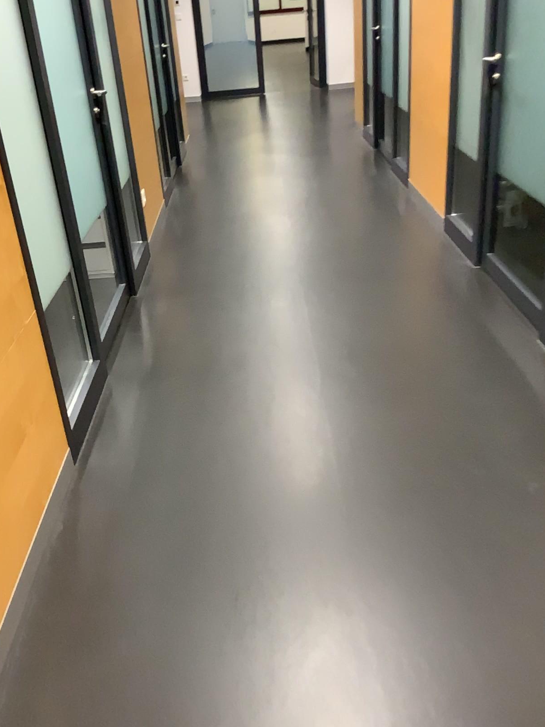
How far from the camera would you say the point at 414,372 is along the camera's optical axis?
9.22 ft

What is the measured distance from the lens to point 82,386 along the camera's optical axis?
9.04ft

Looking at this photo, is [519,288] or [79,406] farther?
[519,288]

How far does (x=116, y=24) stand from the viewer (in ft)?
12.6

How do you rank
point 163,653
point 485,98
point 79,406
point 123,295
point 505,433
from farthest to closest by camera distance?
point 123,295, point 485,98, point 79,406, point 505,433, point 163,653

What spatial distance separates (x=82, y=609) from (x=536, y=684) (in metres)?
1.09

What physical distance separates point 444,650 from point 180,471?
1025mm

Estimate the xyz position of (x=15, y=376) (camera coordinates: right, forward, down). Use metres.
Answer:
(-0.69, 1.91, 0.03)

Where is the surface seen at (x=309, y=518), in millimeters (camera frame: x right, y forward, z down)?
(107, 2103, 451)

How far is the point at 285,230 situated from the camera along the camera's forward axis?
4.57m

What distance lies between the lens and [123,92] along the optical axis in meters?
3.95

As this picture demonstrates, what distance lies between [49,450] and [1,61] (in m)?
1.15

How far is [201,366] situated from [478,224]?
1674 mm

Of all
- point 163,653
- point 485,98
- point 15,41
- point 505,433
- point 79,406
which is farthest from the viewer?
point 485,98

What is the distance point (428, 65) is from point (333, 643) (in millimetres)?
3518

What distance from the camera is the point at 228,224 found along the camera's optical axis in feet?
15.7

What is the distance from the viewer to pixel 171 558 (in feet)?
6.52

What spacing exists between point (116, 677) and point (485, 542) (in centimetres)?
101

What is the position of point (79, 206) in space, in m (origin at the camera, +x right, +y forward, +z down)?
(-0.89, 3.29, -0.72)

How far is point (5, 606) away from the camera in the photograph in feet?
5.76

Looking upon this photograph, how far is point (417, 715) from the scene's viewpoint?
1522 mm

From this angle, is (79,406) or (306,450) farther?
(79,406)
